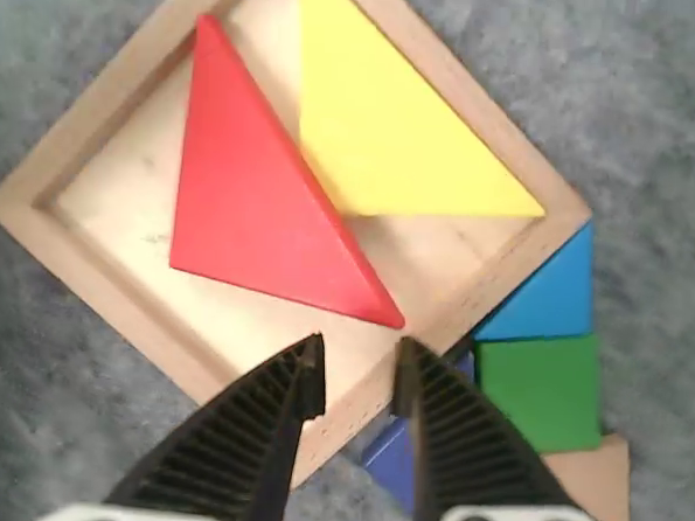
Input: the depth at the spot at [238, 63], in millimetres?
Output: The z-distance from the camera to the spot at [238, 63] is 140 mm.
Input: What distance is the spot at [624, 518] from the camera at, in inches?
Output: Looking through the camera, the spot at [624, 518] is about 6.5 in away.
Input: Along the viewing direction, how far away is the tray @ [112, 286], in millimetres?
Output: In camera coordinates, the tray @ [112, 286] has a depth of 152 mm.
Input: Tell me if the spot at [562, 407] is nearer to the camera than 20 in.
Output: Yes
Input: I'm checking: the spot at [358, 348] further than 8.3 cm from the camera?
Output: Yes
